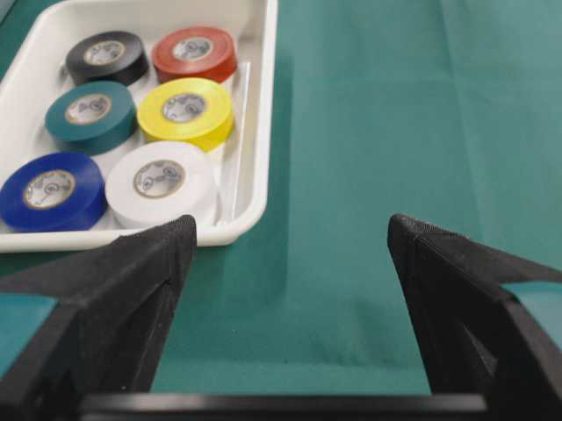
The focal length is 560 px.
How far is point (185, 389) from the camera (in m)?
0.31
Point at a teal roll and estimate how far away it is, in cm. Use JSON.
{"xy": [92, 118], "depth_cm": 43.9}
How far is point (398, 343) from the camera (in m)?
0.31
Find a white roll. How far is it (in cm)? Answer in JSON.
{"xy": [162, 181], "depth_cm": 40.9}
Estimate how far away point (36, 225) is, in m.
0.37
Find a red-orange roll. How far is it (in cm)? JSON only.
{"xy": [198, 52], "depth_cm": 48.4}
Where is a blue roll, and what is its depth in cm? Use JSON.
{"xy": [55, 193], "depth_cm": 39.2}
